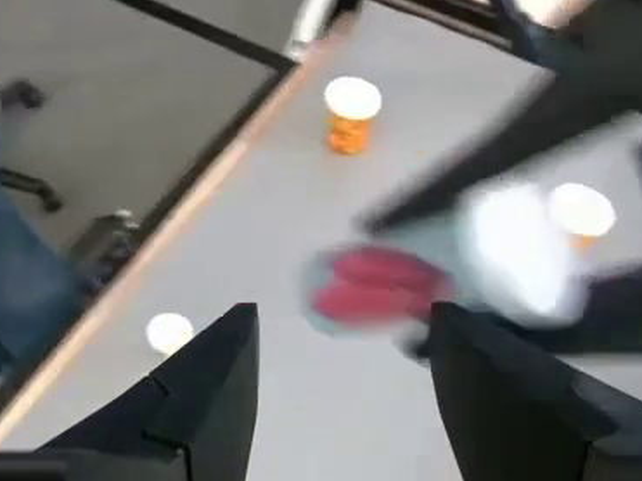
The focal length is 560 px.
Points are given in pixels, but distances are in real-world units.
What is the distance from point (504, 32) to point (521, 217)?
1.899 feet

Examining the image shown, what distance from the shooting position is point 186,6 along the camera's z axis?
1886mm

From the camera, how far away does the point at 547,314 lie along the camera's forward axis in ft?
0.341

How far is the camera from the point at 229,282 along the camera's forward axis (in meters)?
0.490

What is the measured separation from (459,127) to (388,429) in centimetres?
31.9

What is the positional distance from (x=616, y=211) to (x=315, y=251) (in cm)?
28.9

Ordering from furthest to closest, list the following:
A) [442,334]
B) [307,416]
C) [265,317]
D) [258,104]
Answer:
[258,104] > [265,317] > [307,416] > [442,334]

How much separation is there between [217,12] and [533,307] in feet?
6.460

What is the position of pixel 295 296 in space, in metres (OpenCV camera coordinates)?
(-0.023, 0.048, 0.486)

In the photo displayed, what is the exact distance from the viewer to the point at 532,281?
0.102m

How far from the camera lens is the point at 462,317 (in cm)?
9.8

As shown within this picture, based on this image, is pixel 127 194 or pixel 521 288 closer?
pixel 521 288

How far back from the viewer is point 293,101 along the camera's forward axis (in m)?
0.600

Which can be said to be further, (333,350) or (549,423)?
(333,350)

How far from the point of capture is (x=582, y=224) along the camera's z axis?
0.462 meters

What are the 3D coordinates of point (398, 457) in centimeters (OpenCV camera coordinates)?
(5.8, 16.2, 42.4)

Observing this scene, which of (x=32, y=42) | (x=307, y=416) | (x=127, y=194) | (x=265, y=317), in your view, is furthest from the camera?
(x=32, y=42)

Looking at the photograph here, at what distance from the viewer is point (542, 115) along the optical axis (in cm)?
10.9

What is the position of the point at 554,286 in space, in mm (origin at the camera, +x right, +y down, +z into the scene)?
(44, 9, 107)

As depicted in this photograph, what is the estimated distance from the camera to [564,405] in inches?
2.64

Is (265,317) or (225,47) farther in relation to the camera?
(225,47)

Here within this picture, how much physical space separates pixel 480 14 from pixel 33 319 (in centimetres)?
91.3

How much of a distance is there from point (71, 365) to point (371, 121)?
36.7cm
